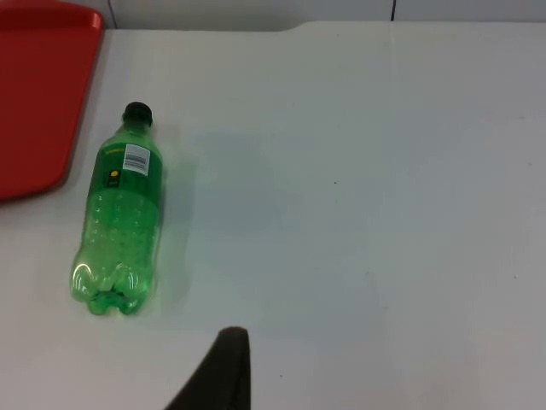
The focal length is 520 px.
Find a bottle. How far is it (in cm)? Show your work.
Pixel: (113, 268)
Edges: (86, 205), (159, 212)
Size in pixels = √((159 − 86)² + (212 − 205)²) = 73 px
Actual size ≈ 6.3 cm
Distance = focal length × actual size / size in pixels = 520 × 6.3 / 73 = 44.9 cm
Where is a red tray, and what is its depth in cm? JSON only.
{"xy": [49, 38], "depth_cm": 72.3}
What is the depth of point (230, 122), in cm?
60.0
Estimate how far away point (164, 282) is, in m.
0.464
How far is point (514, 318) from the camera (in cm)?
42.9
